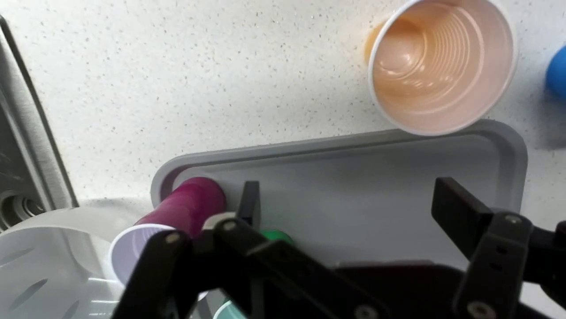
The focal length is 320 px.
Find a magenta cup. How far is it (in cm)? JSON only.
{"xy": [195, 202], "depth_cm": 32.4}
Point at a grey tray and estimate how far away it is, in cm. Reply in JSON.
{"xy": [346, 185], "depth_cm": 37.4}
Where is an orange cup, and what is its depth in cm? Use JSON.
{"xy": [441, 49], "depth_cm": 28.4}
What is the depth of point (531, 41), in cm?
30.7
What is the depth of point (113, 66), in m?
0.33
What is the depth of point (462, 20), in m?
0.23
